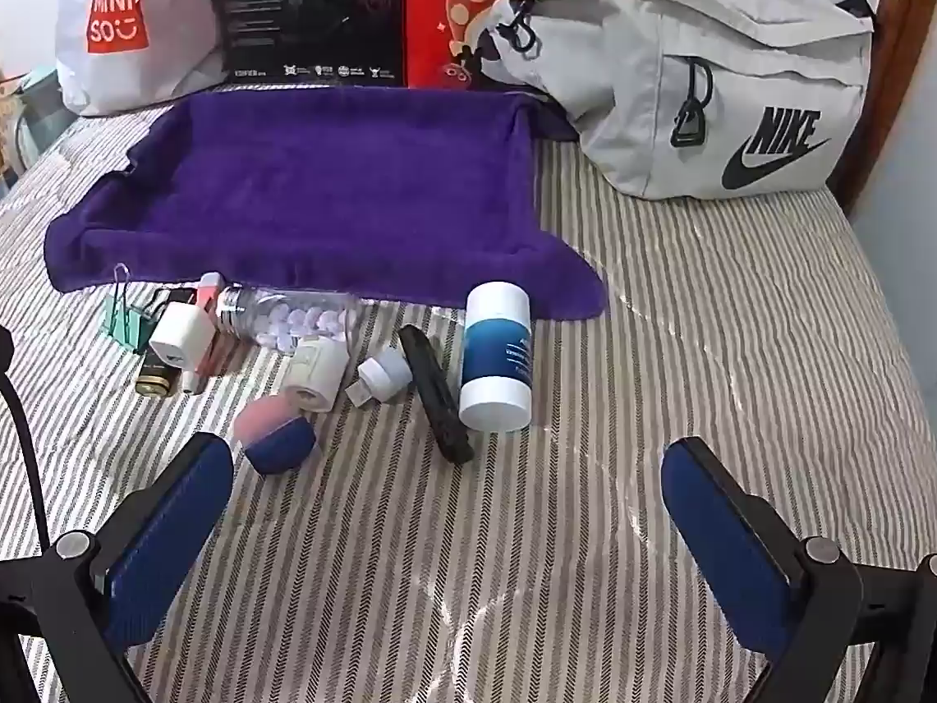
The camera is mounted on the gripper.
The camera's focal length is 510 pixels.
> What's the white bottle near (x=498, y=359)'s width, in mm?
35 millimetres
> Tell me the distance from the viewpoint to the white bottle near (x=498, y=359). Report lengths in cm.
24.6 centimetres
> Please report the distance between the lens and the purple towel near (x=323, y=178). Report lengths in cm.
38.9 centimetres
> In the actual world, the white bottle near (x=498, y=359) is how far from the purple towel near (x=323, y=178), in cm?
22.6 centimetres
